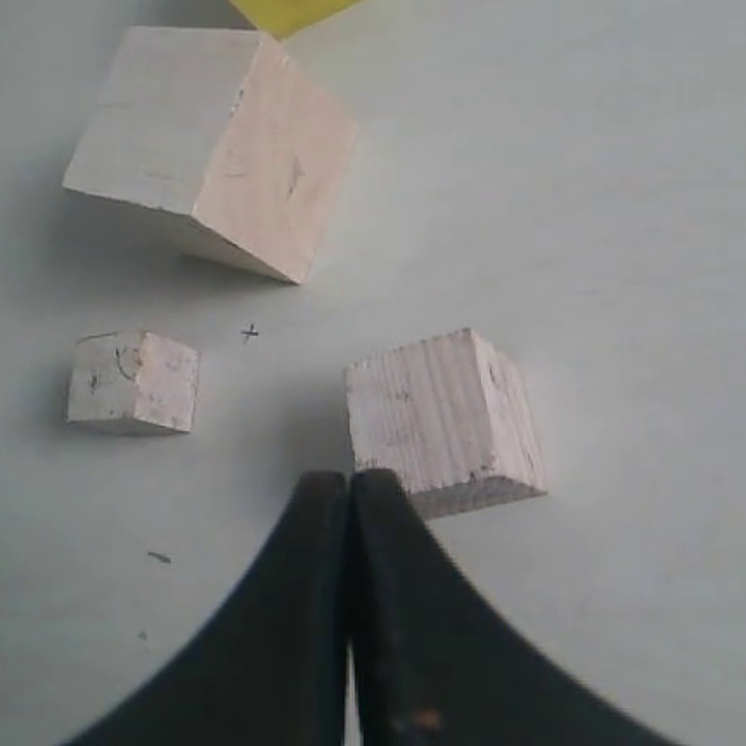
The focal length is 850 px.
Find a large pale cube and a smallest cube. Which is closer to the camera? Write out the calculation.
Large pale cube: at (438, 412), depth ~ 28.0 cm
Smallest cube: at (135, 378), depth ~ 36.6 cm
Depths: 28.0 < 36.6
Closer: large pale cube
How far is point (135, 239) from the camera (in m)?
0.450
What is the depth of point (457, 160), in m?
0.366
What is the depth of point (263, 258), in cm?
35.5
